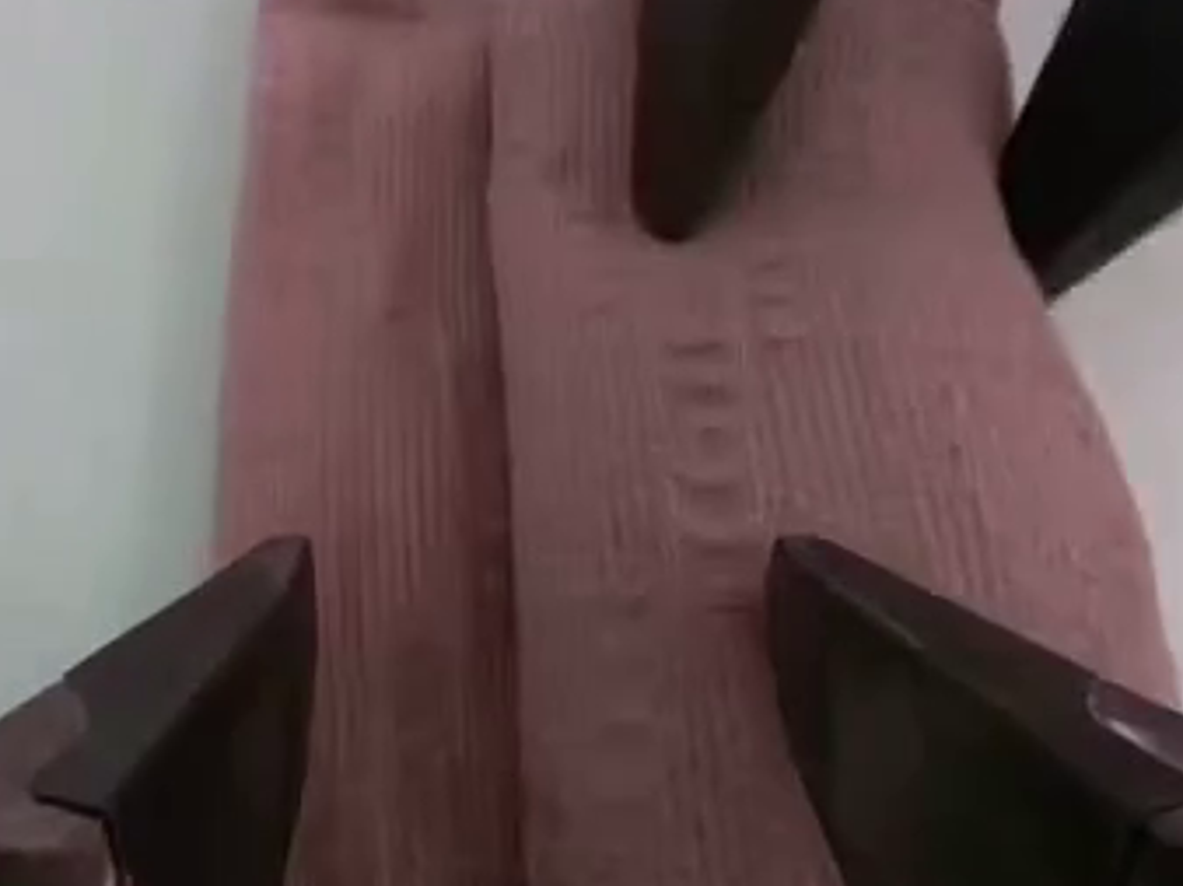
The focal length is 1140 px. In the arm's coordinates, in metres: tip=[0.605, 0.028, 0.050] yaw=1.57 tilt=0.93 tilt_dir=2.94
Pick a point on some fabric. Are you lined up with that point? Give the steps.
Fabric: pixel (362, 460)
Where the gripper would land if it went straight down: (519, 621)
Error right in the picture ≈ -0.016 m
Error up in the picture ≈ 0.019 m
Picture right, in the arm's axes = (cos(yaw), sin(yaw)) = (cos(1.57), sin(1.57)) = (0.001, 1.000)
Picture up, in the arm's axes = (-sin(yaw), cos(yaw)) = (-1.000, 0.001)
Move = error right × picture right + error up × picture up = -0.016 × (0.001, 1.000) + 0.019 × (-1.000, 0.001) = (-0.019, -0.016) m
New position = tip + move = (0.605, 0.028) + (-0.019, -0.016) = (0.586, 0.012) m
Distance to move = √((-0.019)² + (-0.016)²) = 0.025 m
Lined up (within 0.02 m)? 0.025 ≥ 0.02, so no
